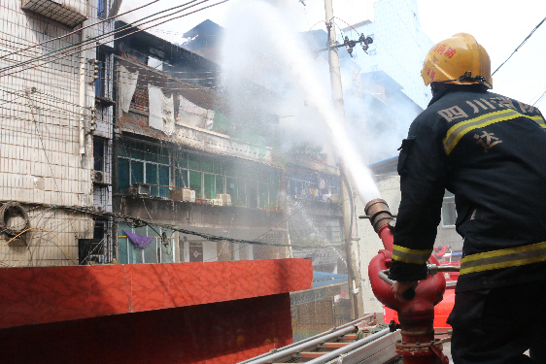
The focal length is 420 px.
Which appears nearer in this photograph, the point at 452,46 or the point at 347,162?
the point at 452,46

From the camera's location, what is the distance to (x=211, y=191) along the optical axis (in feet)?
76.7

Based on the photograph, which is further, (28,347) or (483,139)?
(28,347)

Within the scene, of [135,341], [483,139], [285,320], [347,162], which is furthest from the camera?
[347,162]

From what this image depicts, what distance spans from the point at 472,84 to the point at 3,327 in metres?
4.27

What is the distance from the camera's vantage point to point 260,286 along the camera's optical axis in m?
6.51

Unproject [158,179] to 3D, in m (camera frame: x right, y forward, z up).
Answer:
(-5.47, 20.24, 0.14)

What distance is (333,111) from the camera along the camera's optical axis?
1368cm

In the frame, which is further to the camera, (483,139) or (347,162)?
(347,162)

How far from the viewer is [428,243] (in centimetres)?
194

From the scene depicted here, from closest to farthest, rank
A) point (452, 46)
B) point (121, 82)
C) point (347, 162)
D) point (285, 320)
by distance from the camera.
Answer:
point (452, 46)
point (285, 320)
point (347, 162)
point (121, 82)

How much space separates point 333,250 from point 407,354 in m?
29.7

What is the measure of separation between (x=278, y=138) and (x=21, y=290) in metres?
25.7

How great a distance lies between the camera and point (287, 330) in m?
7.07

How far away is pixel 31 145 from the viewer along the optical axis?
46.3 ft

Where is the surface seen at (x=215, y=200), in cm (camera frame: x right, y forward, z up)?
(-317, 2313, -101)

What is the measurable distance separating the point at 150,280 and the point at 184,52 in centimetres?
1981

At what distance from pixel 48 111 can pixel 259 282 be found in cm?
1175

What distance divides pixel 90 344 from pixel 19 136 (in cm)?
1153

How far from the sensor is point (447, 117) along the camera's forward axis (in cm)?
195

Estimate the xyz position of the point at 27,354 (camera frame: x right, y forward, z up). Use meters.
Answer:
(-2.42, 4.17, -1.71)

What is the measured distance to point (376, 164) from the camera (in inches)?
722

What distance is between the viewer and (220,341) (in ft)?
19.8
